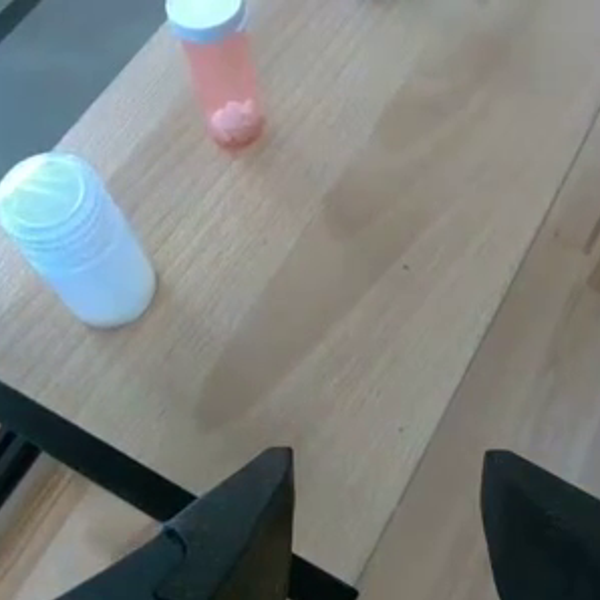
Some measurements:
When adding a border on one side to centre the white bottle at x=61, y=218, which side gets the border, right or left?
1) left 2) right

1

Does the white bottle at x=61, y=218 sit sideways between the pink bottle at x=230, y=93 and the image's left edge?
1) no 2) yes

2

